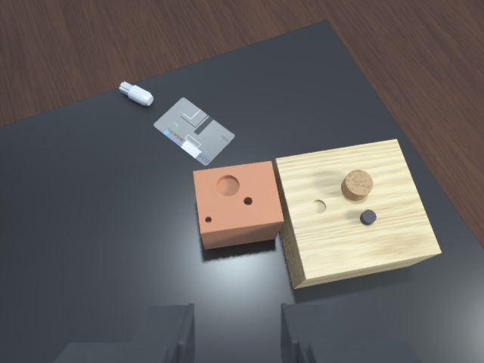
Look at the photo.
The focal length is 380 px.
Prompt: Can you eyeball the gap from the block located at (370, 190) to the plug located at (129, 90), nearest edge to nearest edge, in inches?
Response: 7.0

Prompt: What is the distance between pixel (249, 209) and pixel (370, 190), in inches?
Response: 4.4

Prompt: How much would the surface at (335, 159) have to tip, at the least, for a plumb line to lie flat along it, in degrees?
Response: 90

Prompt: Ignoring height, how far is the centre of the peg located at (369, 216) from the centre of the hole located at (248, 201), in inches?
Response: 4.3

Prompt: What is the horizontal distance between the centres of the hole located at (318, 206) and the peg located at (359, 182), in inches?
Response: 1.6

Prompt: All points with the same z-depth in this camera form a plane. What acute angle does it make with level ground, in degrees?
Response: 23

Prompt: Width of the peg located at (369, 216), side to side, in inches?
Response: 0.5

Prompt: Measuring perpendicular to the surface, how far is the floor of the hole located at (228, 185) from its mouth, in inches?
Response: 0.2

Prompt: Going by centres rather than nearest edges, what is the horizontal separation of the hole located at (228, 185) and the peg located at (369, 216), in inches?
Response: 5.2

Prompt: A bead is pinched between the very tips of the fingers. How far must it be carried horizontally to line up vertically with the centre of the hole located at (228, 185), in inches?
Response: 5.2

